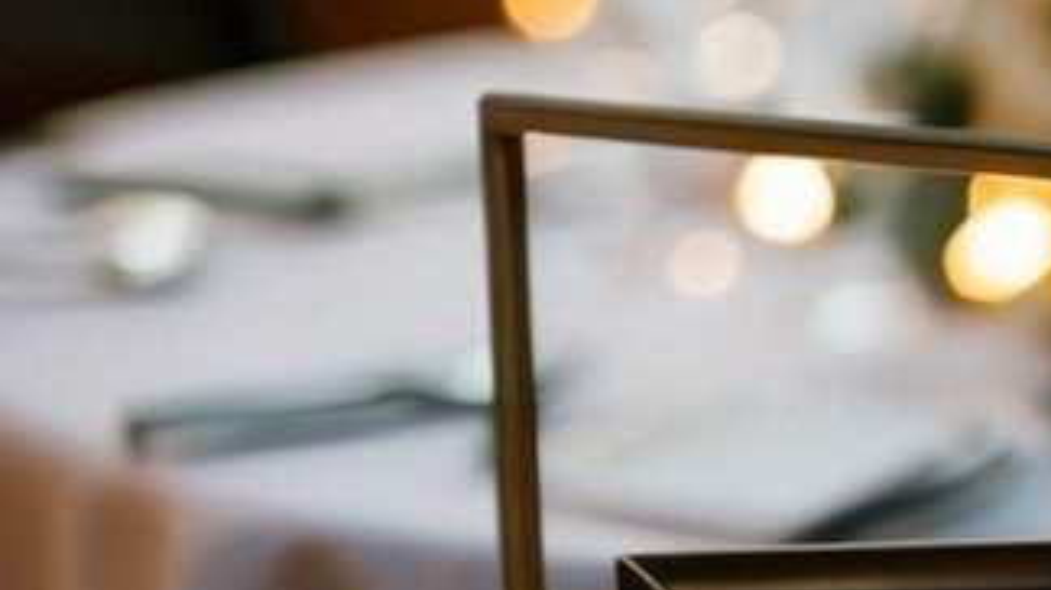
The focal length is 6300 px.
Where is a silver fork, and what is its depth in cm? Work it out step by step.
Location: (322, 410)
Edge pixels: (124, 439), (562, 371)
Size in the image = √((562 - 124)² + (439 - 371)²) = 443 px
Actual size ≈ 15.3 cm
Depth = focal length · actual size / size in the image = 6300 · 15.3 / 443 = 217.6 cm
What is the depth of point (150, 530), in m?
2.16
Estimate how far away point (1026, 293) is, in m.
2.40
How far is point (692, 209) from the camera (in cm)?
259.1
